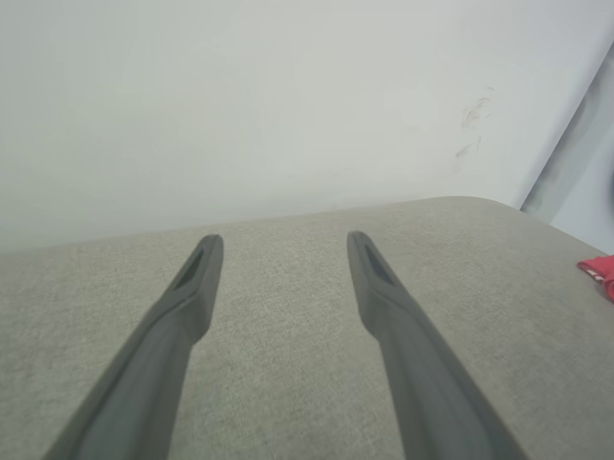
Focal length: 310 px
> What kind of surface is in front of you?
It is a plain, greyish-beige surface with a fine, speckled texture.
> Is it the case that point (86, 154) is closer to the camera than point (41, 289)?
No
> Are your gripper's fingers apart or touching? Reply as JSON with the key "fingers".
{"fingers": "apart"}
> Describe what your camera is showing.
Two grey gripper fingers reach over a mostly bare greyish surface with a pale wall behind it and a bit of something red at the right edge.
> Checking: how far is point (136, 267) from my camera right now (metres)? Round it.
0.24 metres
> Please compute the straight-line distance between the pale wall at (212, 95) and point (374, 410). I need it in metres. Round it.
0.39 metres
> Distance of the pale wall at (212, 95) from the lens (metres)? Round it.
0.40 metres
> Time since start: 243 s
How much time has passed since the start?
243 seconds
